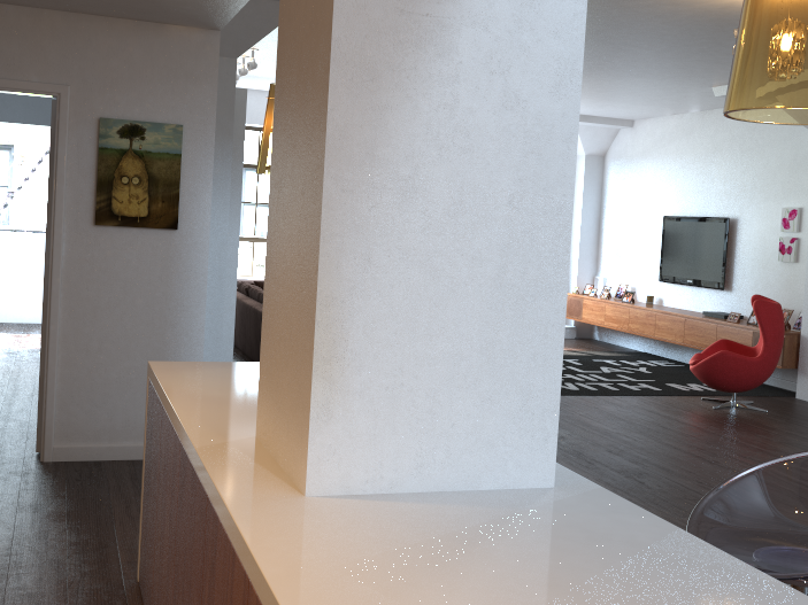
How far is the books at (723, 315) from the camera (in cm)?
1124.9
